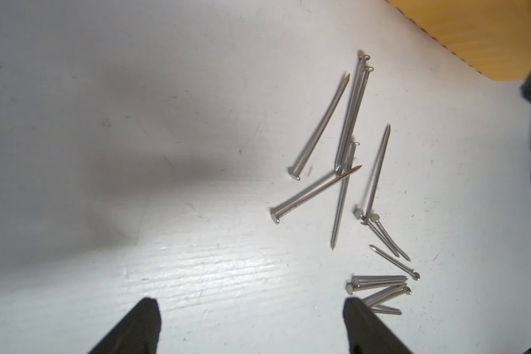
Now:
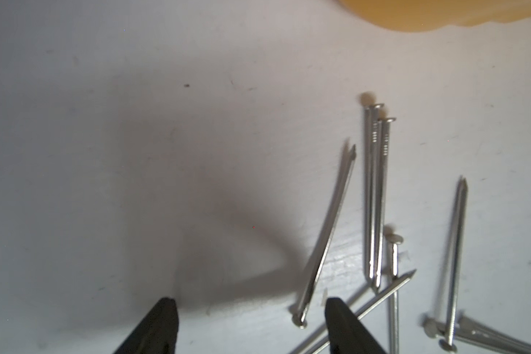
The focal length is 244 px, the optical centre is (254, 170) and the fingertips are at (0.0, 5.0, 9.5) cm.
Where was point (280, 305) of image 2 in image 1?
[283, 165]
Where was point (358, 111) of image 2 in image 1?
[355, 58]
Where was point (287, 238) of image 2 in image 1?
[301, 118]
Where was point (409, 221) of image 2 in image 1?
[362, 138]
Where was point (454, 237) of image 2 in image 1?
[379, 160]
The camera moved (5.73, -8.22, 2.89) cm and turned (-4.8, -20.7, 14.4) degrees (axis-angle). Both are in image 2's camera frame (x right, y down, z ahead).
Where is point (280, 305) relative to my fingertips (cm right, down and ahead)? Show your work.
Same point in image 1: (283, 165)
Lens distortion: small
Corrected for the turn = (283, 165) rotated by (4.8, 20.7, -14.4) degrees = (375, 123)
Disparity in y = 123 - 305 = -182 px
Pixels from centre = 123 - 170 = -47 px
Depth = (focal length × move down - pixels from centre × move ahead) / disparity = (244 × (-8.22) - (-47) × 2.89) / (-182) = (-2005.68 - (-135.83)) / (-182) = -1869.85 / (-182) = 10.3 cm
Right of the camera ≈ 1.1 cm
Down from the camera ≈ 5.3 cm
Offset = (right, down, depth) - fingertips = (1.1, 5.3, 10.3) - (0.0, 5.0, 9.5) = (1.1, 0.3, 0.8) cm
Is that point where the fingertips would close? maybe
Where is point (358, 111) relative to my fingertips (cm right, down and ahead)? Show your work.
Same point in image 1: (355, 58)
Lens distortion: small
Corrected for the turn = (355, 58) rotated by (4.8, 20.7, -14.4) degrees = (443, -41)
Disparity in y = -41 - 111 = -152 px
Pixels from centre = -41 - 170 = -211 px
Depth = (focal length × move down - pixels from centre × move ahead) / disparity = (244 × (-8.22) - (-211) × 2.89) / (-152) = (-2005.68 - (-609.79)) / (-152) = -1395.89 / (-152) = 9.2 cm
Right of the camera = (x - centre x) × depth / focal length = (358 - 254) × 9.2 / 244 = 3.9 cm
Down from the camera = (y - centre y) × depth / focal length = (111 - 170) × 9.2 / 244 = -2.2 cm
Offset = (right, down, depth) - fingertips = (3.9, -2.2, 9.2) - (0.0, 5.0, 9.5) = (3.9, -7.2, -0.3) cm
Is that point where the fingertips would close? no
